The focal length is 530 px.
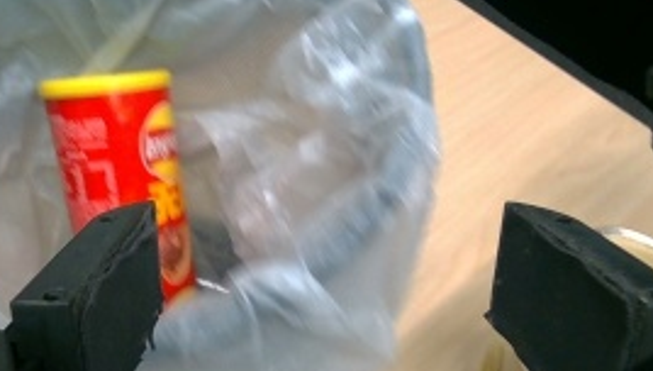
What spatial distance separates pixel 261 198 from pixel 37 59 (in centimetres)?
13.7

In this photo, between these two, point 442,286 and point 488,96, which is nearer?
point 442,286

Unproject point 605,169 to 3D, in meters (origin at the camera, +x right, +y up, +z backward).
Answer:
(0.282, 0.015, -0.560)

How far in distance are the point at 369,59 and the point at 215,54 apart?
110 millimetres

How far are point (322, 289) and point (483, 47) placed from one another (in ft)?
1.85

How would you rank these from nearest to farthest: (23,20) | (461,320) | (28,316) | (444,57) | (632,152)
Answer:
(28,316) → (23,20) → (461,320) → (632,152) → (444,57)

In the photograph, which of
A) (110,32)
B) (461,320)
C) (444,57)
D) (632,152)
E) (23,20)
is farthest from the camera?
(444,57)

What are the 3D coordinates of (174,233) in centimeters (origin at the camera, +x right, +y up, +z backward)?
(-8.5, -2.7, -28.8)

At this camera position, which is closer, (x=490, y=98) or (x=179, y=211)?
(x=179, y=211)

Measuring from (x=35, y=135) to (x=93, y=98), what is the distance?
0.06 metres

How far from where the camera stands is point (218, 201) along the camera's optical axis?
1.025 ft

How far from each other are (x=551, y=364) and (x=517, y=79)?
0.59m

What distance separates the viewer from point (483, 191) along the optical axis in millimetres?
519

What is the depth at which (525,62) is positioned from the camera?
650 millimetres

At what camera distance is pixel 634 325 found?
71mm

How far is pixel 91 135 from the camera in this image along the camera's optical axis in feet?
0.84

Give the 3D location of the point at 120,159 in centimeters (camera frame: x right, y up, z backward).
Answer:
(-10.5, 1.3, -26.2)

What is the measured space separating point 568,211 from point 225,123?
368 mm

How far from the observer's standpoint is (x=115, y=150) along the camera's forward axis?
261mm

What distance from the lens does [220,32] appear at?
28.0 centimetres

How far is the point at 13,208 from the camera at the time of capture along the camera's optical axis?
28.1cm

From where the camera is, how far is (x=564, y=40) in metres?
1.44

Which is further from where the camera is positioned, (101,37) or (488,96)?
(488,96)
